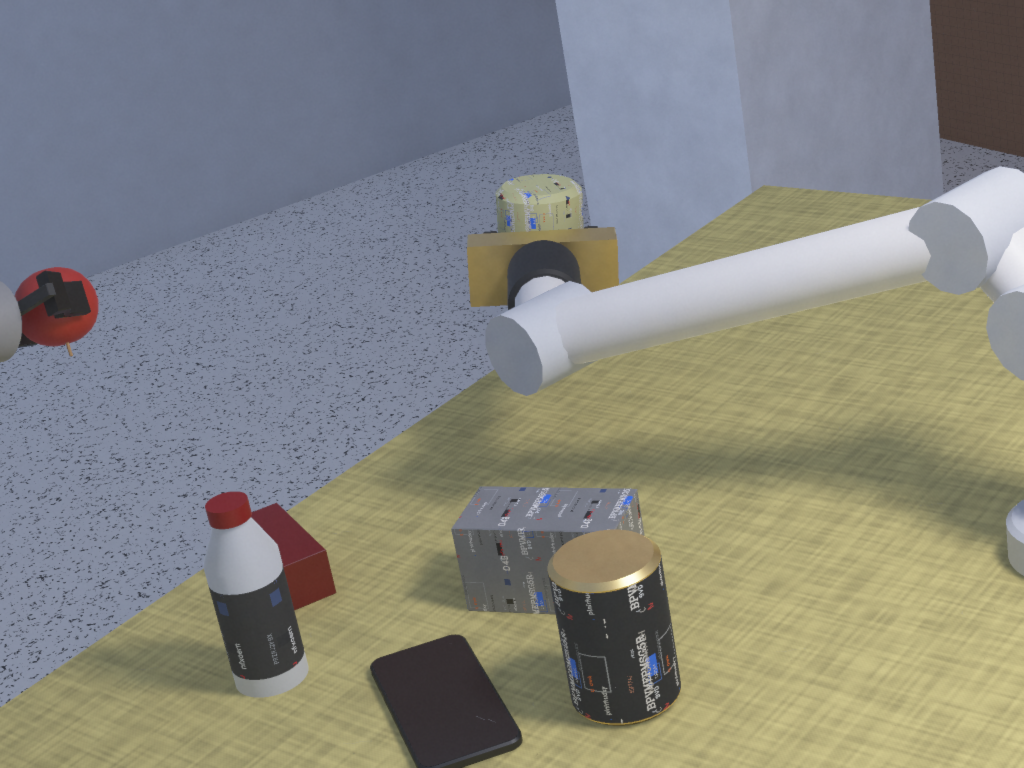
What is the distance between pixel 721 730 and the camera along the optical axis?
1.20 m

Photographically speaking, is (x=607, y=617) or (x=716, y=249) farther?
(x=716, y=249)

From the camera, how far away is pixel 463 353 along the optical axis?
12.450 ft

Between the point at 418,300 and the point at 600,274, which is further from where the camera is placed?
the point at 418,300

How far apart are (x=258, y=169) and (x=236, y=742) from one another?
3622 mm

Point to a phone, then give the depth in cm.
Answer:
[445, 704], 126.2 cm

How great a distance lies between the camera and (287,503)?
10.902 ft

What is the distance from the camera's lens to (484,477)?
1.57 metres

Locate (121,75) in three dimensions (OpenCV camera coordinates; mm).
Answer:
(-945, -746, 4515)

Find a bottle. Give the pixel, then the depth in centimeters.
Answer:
(252, 600), 129.0 centimeters

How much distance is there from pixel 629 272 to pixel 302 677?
143.4 cm

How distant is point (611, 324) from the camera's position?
1369 mm

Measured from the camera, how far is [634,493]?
1.35 metres

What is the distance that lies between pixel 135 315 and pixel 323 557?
117.79 inches

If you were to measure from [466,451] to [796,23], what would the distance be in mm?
1128

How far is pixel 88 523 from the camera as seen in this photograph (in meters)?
3.38

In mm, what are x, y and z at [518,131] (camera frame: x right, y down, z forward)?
(18, -690, 5101)

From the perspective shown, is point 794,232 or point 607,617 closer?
point 607,617

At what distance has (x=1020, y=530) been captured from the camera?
1288 mm
